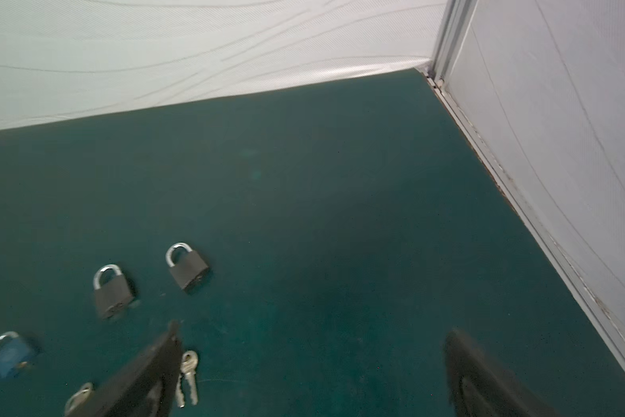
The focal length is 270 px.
Operator: How far must the end effector move forward until its tips are level with the silver key @ column 189, row 365?
Robot: It's 8.8 cm.
Operator: The silver key @ column 189, row 365: how far above or below the gripper axis, as the wrist camera sees it?
Robot: 15.0 cm down in the tool frame.
Operator: By how much should the gripper move forward to bring its tips level with the blue padlock?
Robot: About 9.7 cm along the axis.
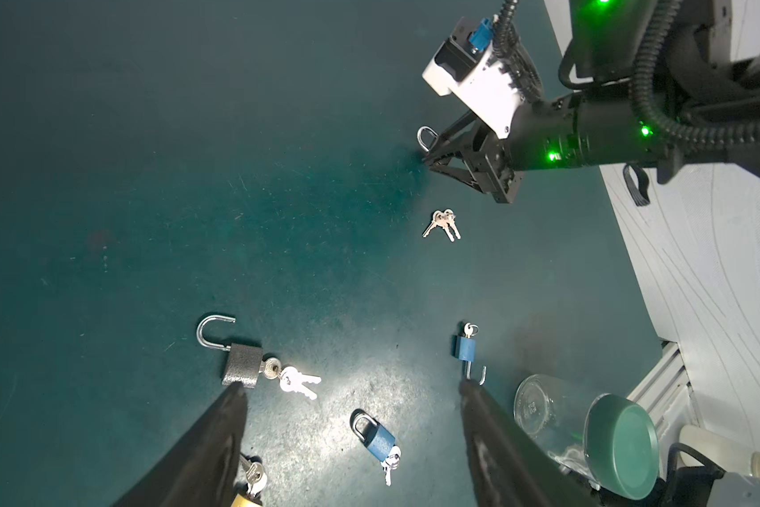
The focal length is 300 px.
Operator: How far must the end effector move forward until its tips are level with the blue padlock @ column 379, row 441?
Robot: It's 11.6 cm.
Operator: The blue padlock @ column 379, row 441: how far above or below the gripper axis, as the wrist camera sees it?
Robot: 22.2 cm down in the tool frame.
Operator: By how much should the gripper move forward to bring its tips level with the key @ column 447, row 213?
Robot: About 28.6 cm along the axis.
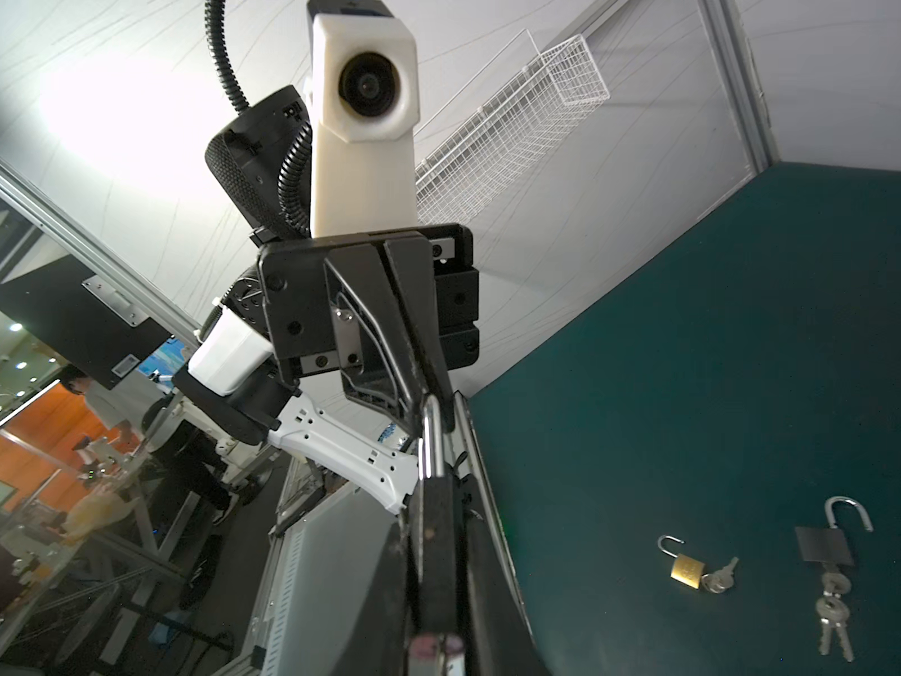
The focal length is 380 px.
Operator: How far must the end effector move forward until its tips are level with the gold padlock?
Robot: It's 17.1 cm.
Operator: The gold padlock: how far above or below the gripper axis, as the wrist camera sees it?
Robot: 28.8 cm down in the tool frame.
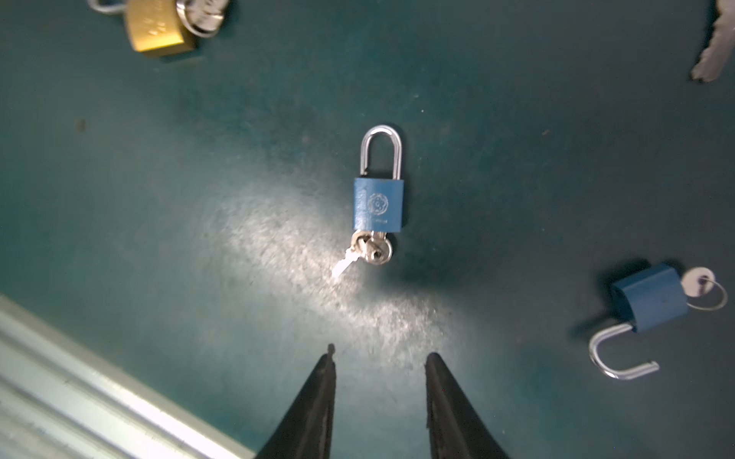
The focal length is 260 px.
Operator: How far must the end effector move forward until its tips are level with the blue padlock @ column 649, row 297?
Robot: It's 3.2 cm.
Operator: The blue padlock @ column 649, row 297: how far above or below the gripper axis, as the wrist camera sees it?
Robot: 0.1 cm up in the tool frame.
